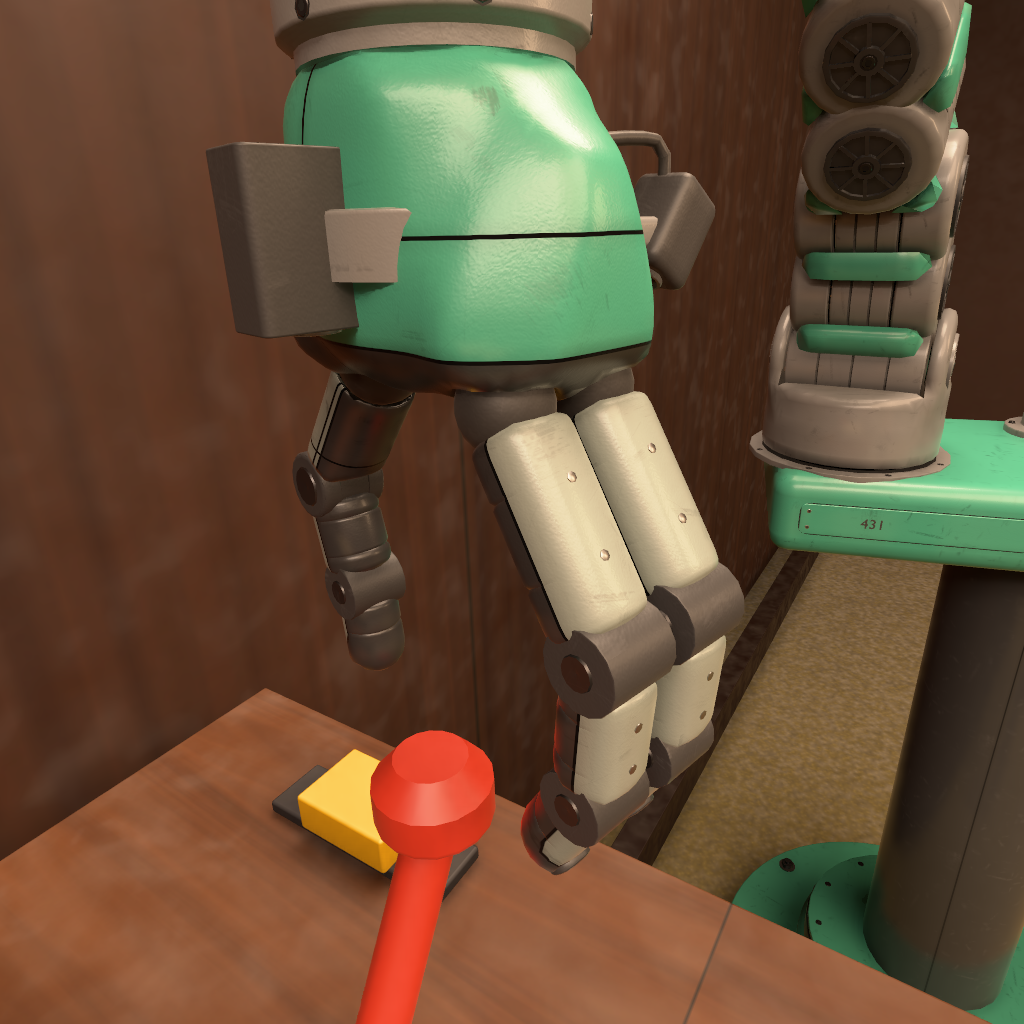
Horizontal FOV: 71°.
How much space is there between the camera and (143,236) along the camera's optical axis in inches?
17.47

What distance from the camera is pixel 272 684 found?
1.980ft

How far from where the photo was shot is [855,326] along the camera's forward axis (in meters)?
0.63

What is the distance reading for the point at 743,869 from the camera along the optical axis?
1.27 metres

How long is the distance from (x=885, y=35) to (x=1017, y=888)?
2.958 ft

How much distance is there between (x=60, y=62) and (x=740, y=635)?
1.91 metres

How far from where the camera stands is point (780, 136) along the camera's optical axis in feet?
5.19

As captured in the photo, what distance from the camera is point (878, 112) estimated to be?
0.48 m

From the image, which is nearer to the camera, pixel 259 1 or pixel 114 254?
pixel 114 254

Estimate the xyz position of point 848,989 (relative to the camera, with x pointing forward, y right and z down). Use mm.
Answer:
(305, 144, 205)

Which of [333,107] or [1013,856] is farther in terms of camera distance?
[1013,856]

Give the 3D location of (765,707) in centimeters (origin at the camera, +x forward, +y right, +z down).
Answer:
(169.0, 60.2, 46.5)

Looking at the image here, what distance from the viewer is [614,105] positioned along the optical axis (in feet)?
3.02

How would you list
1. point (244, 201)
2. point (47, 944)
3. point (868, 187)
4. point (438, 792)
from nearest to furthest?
1. point (244, 201)
2. point (438, 792)
3. point (47, 944)
4. point (868, 187)

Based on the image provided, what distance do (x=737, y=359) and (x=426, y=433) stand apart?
1.11 meters

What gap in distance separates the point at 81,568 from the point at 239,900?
22.9 cm

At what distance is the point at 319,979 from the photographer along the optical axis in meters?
0.32

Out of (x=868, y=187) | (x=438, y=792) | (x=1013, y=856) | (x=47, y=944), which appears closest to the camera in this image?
(x=438, y=792)

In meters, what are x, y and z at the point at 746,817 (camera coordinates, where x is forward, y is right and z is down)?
(1.384, 0.456, 0.595)

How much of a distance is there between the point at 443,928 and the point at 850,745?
1484mm

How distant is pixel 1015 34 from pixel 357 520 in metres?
2.69

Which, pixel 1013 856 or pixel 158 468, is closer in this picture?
pixel 158 468

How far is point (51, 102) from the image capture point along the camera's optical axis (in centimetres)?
38.9
